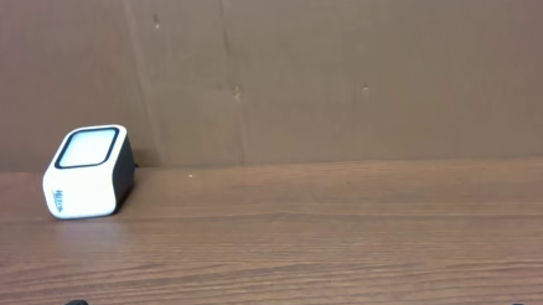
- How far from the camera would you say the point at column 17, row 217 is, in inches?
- Close to 22.5 inches.
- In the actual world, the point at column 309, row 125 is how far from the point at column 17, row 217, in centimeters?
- It comes to 42.5 centimeters.
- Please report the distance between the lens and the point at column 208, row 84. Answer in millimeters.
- It's about 617 millimeters away.
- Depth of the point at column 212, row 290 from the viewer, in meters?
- About 0.380 meters.
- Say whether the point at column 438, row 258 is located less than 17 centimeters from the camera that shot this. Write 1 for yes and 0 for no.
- 0
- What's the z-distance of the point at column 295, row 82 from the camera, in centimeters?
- That's 59.2 centimeters.
